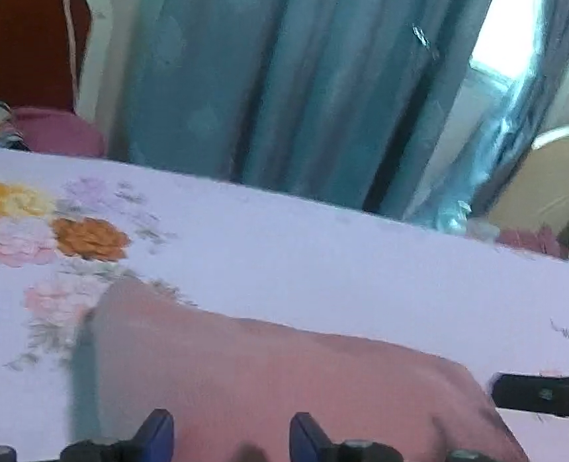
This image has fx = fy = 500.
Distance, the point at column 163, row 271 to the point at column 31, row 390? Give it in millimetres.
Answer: Best guess: 152 mm.
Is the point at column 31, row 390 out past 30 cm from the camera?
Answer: Nope
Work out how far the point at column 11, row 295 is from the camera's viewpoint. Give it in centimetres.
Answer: I'd say 26.8 cm.
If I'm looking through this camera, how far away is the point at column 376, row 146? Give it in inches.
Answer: Roughly 54.1 in from the viewpoint.
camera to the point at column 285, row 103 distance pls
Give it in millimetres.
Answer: Looks like 1292 mm.
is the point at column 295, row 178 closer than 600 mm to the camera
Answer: Nope
